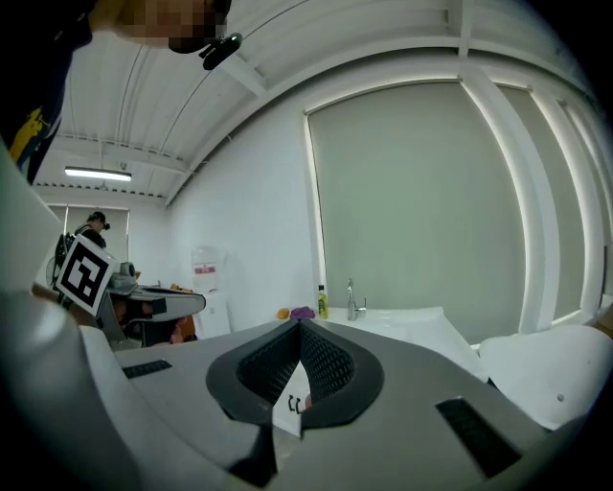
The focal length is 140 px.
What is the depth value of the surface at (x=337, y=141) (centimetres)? 106.5 cm
